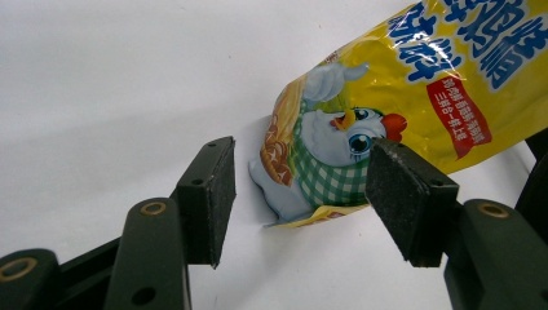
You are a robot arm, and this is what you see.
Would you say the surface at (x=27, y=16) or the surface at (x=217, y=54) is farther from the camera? surface at (x=217, y=54)
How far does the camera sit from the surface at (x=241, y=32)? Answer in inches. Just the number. 8.9
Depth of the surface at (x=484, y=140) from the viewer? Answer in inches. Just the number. 3.7
